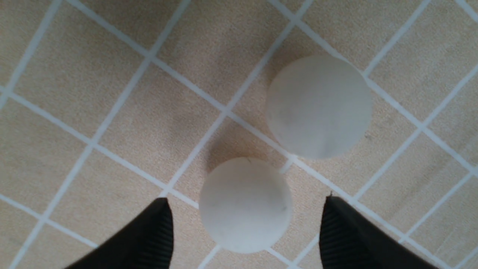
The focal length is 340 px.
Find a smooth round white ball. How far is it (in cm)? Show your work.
Location: (244, 196)
Endpoints: (212, 171), (279, 238)
Size in the image = √((279 − 212)² + (238 − 171)²) = 95 px
Actual size ≈ 3.8 cm
Depth = focal length × actual size ÷ size in the image = 340 × 3.8 ÷ 95 = 13.6 cm
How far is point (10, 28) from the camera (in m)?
0.133
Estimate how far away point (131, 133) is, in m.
0.150
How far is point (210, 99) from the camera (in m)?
0.147
